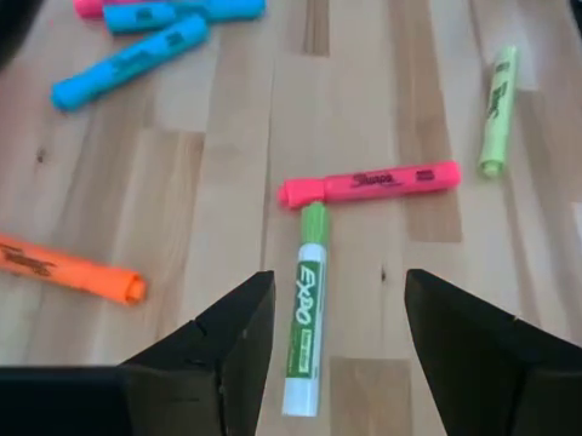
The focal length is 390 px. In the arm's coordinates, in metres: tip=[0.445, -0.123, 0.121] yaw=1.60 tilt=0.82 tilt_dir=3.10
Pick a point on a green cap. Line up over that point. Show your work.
Green cap: at (314, 223)
Where the gripper would land: (314, 350)
Gap right in the image ~ 0.001 m
Gap up in the image ~ 0.073 m
Image right, in the arm's axes = (cos(yaw), sin(yaw)) = (cos(1.60), sin(1.60)) = (-0.029, 1.000)
Image up, in the arm's axes = (-sin(yaw), cos(yaw)) = (-1.000, -0.029)
Move = gap right * image right + gap up * image up = 0.001 * (-0.029, 1.000) + 0.073 * (-1.000, -0.029) = (-0.073, -0.001) m
New position = tip + move = (0.445, -0.123) + (-0.073, -0.001) = (0.372, -0.124) m
Distance to move = sqrt((-0.073)**2 + (-0.001)**2) = 0.073 m
Lined up already (within 0.02 m)? 0.073 >= 0.02, so no
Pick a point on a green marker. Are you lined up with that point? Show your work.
Green marker: at (301, 385)
Where the gripper would land: (314, 350)
Gap right in the image ~ -0.007 m
Gap up in the image ~ -0.018 m
Image right, in the arm's axes = (cos(yaw), sin(yaw)) = (cos(1.60), sin(1.60)) = (-0.029, 1.000)
Image up, in the arm's axes = (-sin(yaw), cos(yaw)) = (-1.000, -0.029)
Move = gap right * image right + gap up * image up = -0.007 * (-0.029, 1.000) + (-0.018) * (-1.000, -0.029) = (0.018, -0.006) m
New position = tip + move = (0.445, -0.123) + (0.018, -0.006) = (0.463, -0.129) m
Distance to move = sqrt(0.018**2 + (-0.006)**2) = 0.019 m
Lined up (within 0.02 m)? 0.019 < 0.02, so yes
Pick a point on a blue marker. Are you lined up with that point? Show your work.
Blue marker: at (172, 41)
Where the gripper would land: (314, 350)
Gap right in the image ~ -0.102 m
Gap up in the image ~ 0.212 m
Image right, in the arm's axes = (cos(yaw), sin(yaw)) = (cos(1.60), sin(1.60)) = (-0.029, 1.000)
Image up, in the arm's axes = (-sin(yaw), cos(yaw)) = (-1.000, -0.029)
Move = gap right * image right + gap up * image up = -0.102 * (-0.029, 1.000) + 0.212 * (-1.000, -0.029) = (-0.209, -0.108) m
New position = tip + move = (0.445, -0.123) + (-0.209, -0.108) = (0.236, -0.231) m
Distance to move = sqrt((-0.209)**2 + (-0.108)**2) = 0.235 m
Lined up (within 0.02 m)? 0.235 >= 0.02, so no
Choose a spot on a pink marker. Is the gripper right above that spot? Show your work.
Pink marker: at (400, 181)
Where the gripper would land: (314, 350)
Gap right in the image ~ 0.057 m
Gap up in the image ~ 0.104 m
Image right, in the arm's axes = (cos(yaw), sin(yaw)) = (cos(1.60), sin(1.60)) = (-0.029, 1.000)
Image up, in the arm's axes = (-sin(yaw), cos(yaw)) = (-1.000, -0.029)
Move = gap right * image right + gap up * image up = 0.057 * (-0.029, 1.000) + 0.104 * (-1.000, -0.029) = (-0.106, 0.054) m
New position = tip + move = (0.445, -0.123) + (-0.106, 0.054) = (0.339, -0.069) m
Distance to move = sqrt((-0.106)**2 + 0.054**2) = 0.119 m
Lined up (within 0.02 m)? 0.119 >= 0.02, so no
